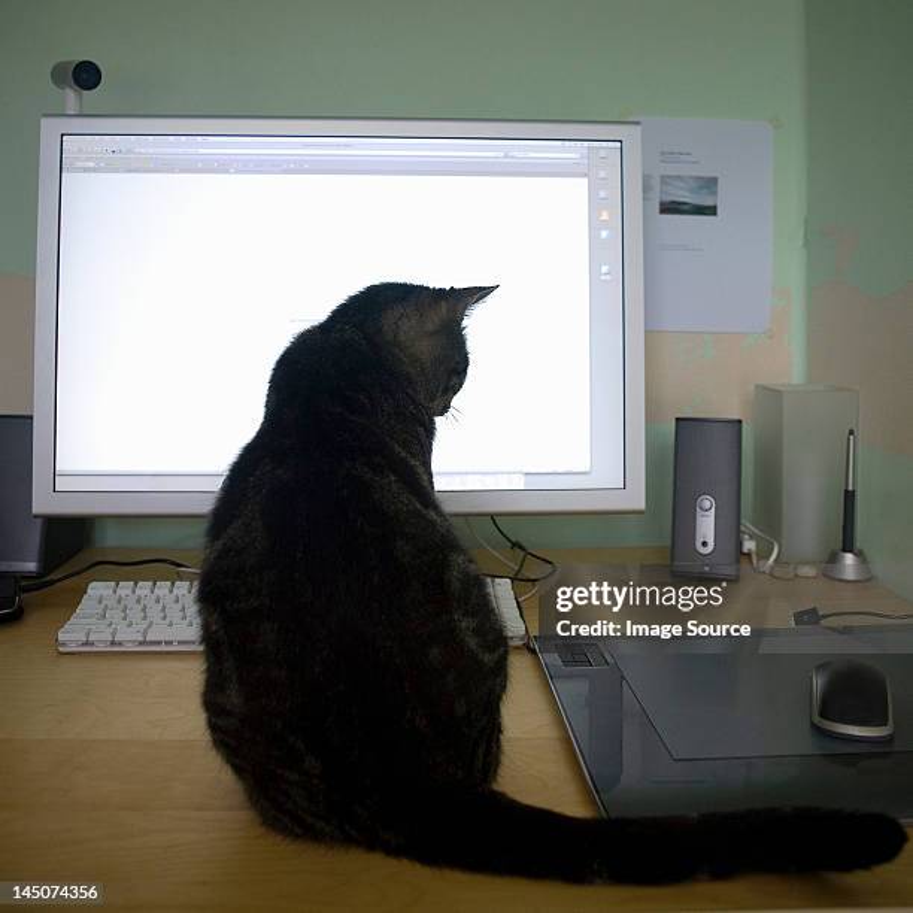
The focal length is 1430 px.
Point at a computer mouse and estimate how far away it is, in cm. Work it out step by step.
Pixel: (851, 700)
Endpoints: (815, 667), (891, 736)
Apparent size = sqrt((891 - 815)**2 + (736 - 667)**2) = 103 px
True size ~ 8.6 cm
Depth = focal length * true size / apparent size = 1430 * 8.6 / 103 = 119.4 cm
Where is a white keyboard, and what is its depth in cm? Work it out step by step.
Pixel: (182, 618)
Endpoints: (57, 636), (518, 609)
Apparent size = sqrt((518 - 57)**2 + (636 - 609)**2) = 462 px
True size ~ 45.9 cm
Depth = focal length * true size / apparent size = 1430 * 45.9 / 462 = 142.1 cm
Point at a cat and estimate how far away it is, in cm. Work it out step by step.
Pixel: (409, 636)
Endpoints: (260, 427), (594, 880)
Apparent size = sqrt((594 - 260)**2 + (880 - 427)**2) = 563 px
True size ~ 42.0 cm
Depth = focal length * true size / apparent size = 1430 * 42.0 / 563 = 106.7 cm
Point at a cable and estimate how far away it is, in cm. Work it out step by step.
Pixel: (105, 564)
Endpoints: (23, 584), (199, 569)
Apparent size = sqrt((199 - 23)**2 + (584 - 569)**2) = 177 px
True size ~ 19.3 cm
Depth = focal length * true size / apparent size = 1430 * 19.3 / 177 = 155.9 cm
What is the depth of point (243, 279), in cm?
154.3
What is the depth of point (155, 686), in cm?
131.2
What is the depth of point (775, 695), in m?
1.27
